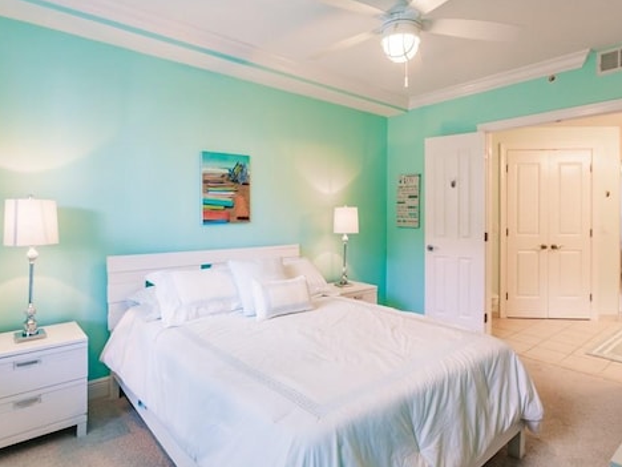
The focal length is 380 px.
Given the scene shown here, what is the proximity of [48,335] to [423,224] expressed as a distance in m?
3.56

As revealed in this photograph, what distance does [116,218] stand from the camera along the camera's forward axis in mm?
2837

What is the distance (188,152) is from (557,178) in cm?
457

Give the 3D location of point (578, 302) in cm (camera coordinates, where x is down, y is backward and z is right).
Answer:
(88, -482, 345)

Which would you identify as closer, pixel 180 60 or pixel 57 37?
pixel 57 37

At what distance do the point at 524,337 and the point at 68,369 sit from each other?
4.18 meters

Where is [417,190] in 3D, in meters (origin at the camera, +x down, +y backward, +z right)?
(-0.50, -4.40, 1.25)

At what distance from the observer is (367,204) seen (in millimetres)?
4558

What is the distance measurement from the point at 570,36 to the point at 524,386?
8.38ft

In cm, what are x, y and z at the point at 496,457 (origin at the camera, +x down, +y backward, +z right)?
(124, -214, 104)

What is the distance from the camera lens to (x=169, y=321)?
7.92ft

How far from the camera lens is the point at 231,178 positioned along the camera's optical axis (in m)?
3.38

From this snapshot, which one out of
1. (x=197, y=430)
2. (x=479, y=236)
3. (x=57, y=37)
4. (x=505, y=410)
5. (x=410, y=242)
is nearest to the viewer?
(x=197, y=430)

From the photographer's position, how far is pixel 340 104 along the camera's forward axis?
4167 millimetres

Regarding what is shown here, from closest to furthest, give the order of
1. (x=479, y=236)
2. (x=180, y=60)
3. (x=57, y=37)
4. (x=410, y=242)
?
(x=57, y=37) < (x=180, y=60) < (x=479, y=236) < (x=410, y=242)

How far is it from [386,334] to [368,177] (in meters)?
2.69

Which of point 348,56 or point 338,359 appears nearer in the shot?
point 338,359

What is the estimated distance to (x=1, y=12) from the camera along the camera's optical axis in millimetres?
2352

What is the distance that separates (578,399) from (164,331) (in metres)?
2.90

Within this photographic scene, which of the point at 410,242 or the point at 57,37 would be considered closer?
the point at 57,37

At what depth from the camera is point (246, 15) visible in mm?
2559

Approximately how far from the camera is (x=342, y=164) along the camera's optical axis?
4.25 metres

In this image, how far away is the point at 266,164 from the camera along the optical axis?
3.61m
